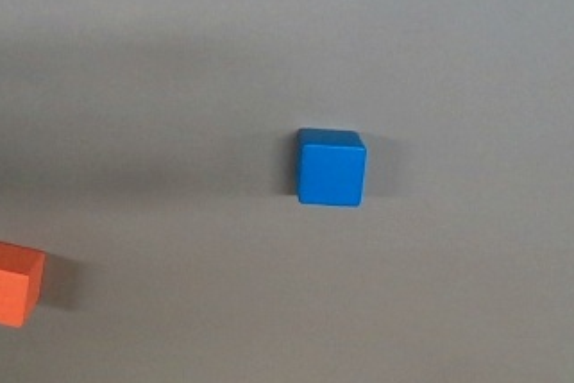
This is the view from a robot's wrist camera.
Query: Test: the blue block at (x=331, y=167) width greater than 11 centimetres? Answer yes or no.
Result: no
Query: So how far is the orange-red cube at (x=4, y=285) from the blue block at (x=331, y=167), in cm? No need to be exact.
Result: Around 28 centimetres.
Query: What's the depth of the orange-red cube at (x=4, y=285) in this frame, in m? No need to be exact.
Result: Depth: 0.57 metres.
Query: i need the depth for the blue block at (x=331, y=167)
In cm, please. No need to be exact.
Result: It's about 53 centimetres away.
